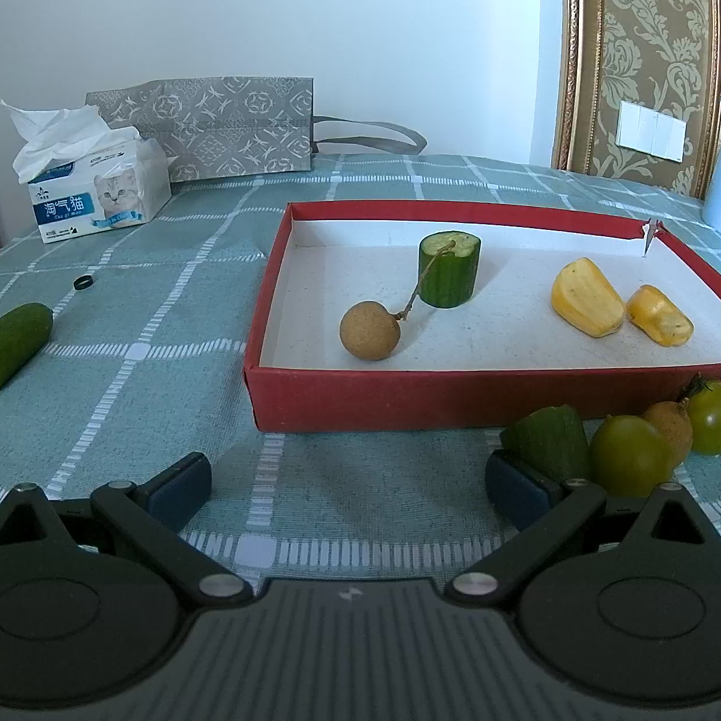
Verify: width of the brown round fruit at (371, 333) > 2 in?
no

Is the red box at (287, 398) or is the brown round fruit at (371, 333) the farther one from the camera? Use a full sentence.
Of the red box at (287, 398) and the brown round fruit at (371, 333), the more distant from the viewpoint is the brown round fruit.

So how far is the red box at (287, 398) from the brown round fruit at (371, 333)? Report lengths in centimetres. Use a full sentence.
From the red box at (287, 398) to the brown round fruit at (371, 333) it is 6 cm.

